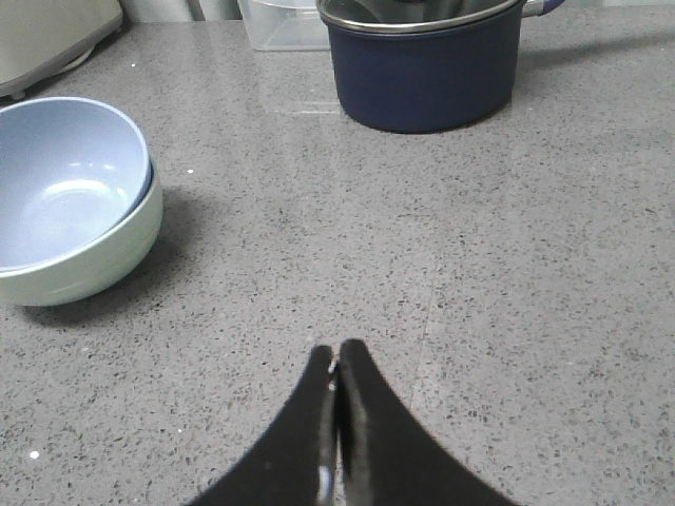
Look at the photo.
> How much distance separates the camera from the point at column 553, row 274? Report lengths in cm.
Maybe 30.0 cm.
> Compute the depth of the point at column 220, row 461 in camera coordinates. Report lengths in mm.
Somewhere near 244 mm.
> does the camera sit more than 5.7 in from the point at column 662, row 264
yep
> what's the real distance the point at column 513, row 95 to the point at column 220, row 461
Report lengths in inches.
Roughly 14.7 in in a straight line.
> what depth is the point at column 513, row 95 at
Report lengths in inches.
Roughly 17.9 in from the viewpoint.
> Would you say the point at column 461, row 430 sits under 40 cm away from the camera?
yep
